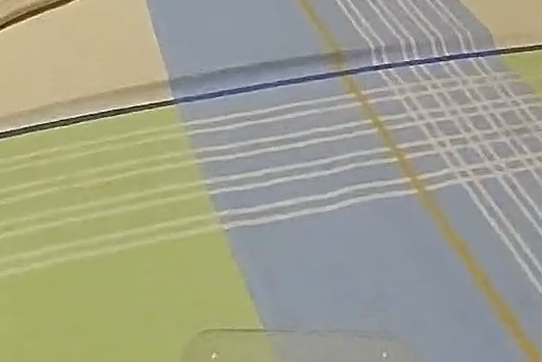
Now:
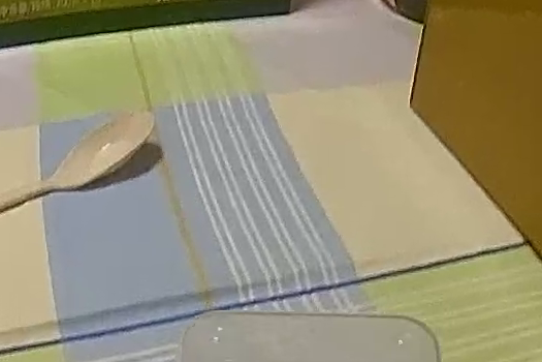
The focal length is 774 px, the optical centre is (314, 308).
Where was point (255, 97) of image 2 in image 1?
out of view
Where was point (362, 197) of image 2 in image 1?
out of view
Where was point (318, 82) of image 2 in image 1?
out of view
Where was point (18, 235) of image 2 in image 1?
[114, 13]
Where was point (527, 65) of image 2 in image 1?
out of view
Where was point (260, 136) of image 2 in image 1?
out of view
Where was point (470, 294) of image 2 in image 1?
out of view
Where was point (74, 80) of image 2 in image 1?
out of view
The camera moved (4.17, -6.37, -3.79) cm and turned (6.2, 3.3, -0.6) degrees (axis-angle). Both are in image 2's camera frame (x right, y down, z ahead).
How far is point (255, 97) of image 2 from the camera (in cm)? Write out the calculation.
Same point in image 1: out of view, so can't triangulate
Depth ≈ 48.0 cm
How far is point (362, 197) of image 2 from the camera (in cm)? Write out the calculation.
Same point in image 1: out of view, so can't triangulate
Depth ≈ 41.9 cm
